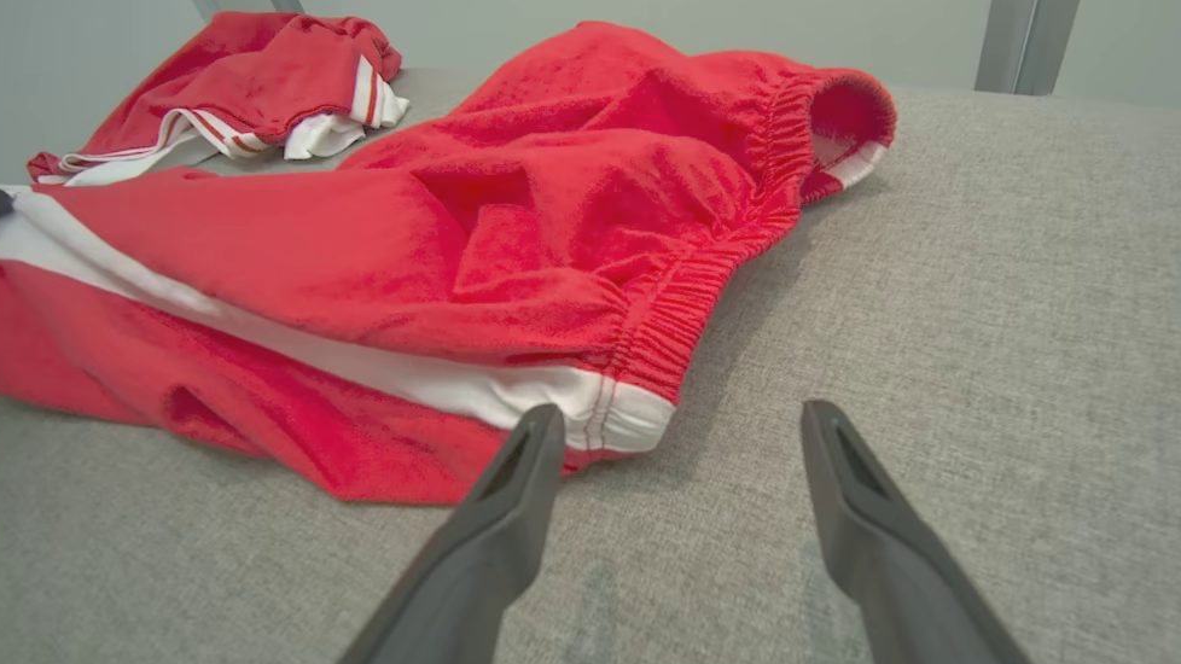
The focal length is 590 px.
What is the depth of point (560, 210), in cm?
15.9
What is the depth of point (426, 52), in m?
0.79
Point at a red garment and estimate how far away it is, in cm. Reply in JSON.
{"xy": [330, 319], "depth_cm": 14.6}
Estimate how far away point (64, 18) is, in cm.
58.0
